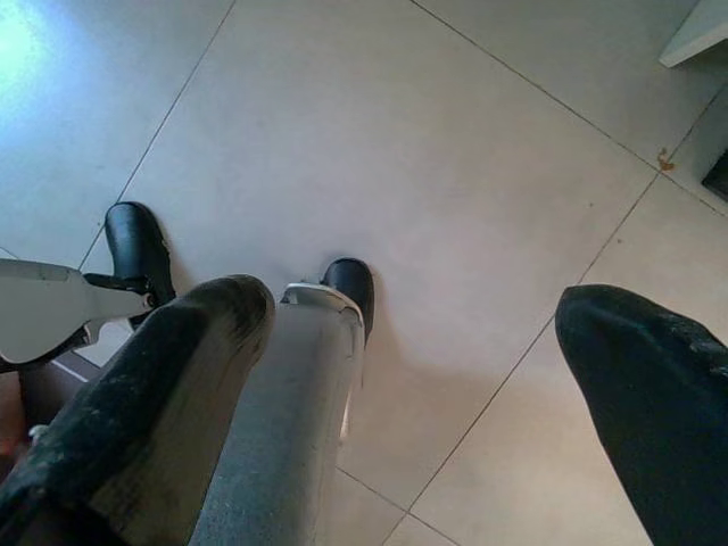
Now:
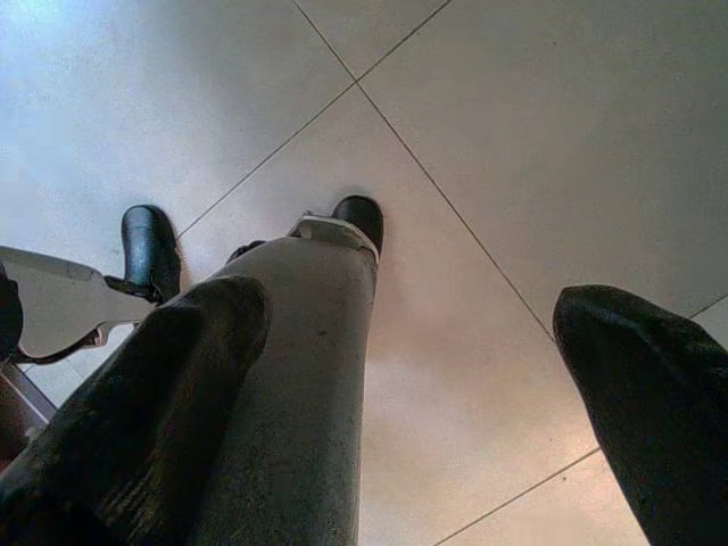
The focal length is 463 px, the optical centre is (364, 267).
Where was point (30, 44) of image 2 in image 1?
out of view
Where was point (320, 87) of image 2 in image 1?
out of view
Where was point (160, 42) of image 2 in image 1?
out of view
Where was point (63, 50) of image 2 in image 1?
out of view
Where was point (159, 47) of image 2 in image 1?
out of view
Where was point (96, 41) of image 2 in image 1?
out of view
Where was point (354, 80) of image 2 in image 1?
out of view
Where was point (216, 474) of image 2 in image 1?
on the gripper
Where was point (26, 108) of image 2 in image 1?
out of view
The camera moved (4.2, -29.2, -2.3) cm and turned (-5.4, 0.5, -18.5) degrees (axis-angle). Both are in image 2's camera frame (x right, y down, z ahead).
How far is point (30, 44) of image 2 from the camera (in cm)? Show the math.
In image 1: out of view, so can't triangulate
Estimated depth ≈ 55.9 cm
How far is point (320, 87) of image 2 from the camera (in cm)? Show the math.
In image 1: out of view, so can't triangulate
Estimated depth ≈ 53.6 cm
